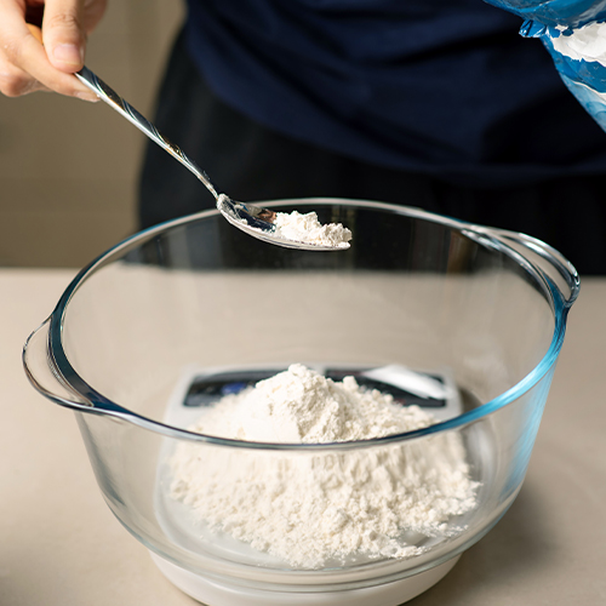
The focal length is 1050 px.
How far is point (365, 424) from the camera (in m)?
0.473
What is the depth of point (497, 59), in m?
0.656
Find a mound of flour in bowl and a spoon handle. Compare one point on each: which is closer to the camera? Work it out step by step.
Mound of flour in bowl: pixel (319, 479), depth ~ 42.2 cm
Spoon handle: pixel (141, 124), depth ~ 48.5 cm
Compare the depths: 42.2 < 48.5
Answer: mound of flour in bowl
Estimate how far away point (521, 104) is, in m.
0.657
